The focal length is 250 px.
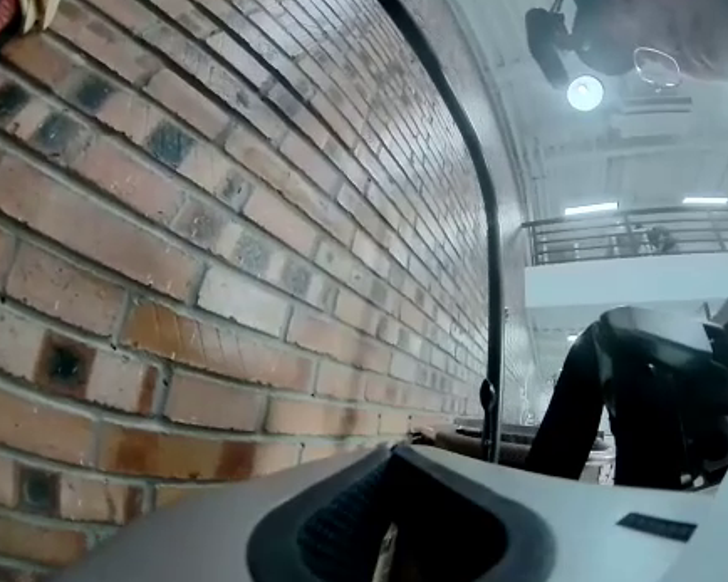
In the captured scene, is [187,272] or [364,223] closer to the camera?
[187,272]

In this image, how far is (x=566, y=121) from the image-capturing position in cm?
356.9

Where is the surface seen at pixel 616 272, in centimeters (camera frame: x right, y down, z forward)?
(388.6, -41.6, 286.5)

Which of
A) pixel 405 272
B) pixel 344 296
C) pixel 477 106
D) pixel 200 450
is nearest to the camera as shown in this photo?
pixel 200 450

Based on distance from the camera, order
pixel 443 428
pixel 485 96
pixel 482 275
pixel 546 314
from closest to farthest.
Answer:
pixel 443 428 → pixel 482 275 → pixel 485 96 → pixel 546 314

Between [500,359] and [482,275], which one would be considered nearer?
[500,359]

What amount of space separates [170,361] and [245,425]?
0.388ft

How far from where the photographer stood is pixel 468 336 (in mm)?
960

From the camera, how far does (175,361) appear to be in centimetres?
23.1

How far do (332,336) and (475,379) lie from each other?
0.881m

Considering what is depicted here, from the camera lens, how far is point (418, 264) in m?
0.659

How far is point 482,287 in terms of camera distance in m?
1.196

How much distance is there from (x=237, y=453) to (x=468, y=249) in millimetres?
1069

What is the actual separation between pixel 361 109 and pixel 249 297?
1.600 feet

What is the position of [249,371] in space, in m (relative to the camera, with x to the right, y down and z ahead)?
(-0.143, 0.096, 0.292)

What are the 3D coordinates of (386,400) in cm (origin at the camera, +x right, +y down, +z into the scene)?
(4.5, 22.8, 49.6)

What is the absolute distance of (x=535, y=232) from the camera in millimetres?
3871

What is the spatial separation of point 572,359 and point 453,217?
34.68 inches

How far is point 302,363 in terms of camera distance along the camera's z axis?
0.355m

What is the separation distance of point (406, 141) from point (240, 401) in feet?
2.426

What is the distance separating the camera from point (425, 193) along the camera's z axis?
29.11 inches

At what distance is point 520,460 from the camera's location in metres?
0.351

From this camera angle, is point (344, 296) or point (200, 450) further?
point (344, 296)
